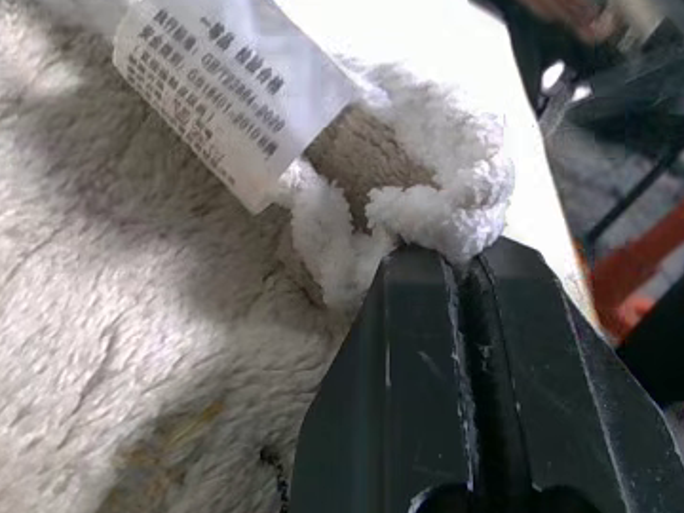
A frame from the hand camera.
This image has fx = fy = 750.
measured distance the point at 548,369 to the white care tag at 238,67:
5.9 cm
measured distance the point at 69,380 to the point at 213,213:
3.6 cm
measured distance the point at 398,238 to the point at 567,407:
3.1 cm
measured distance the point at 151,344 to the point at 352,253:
2.9 cm
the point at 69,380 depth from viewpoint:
9.2 cm
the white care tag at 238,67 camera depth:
10.1 cm
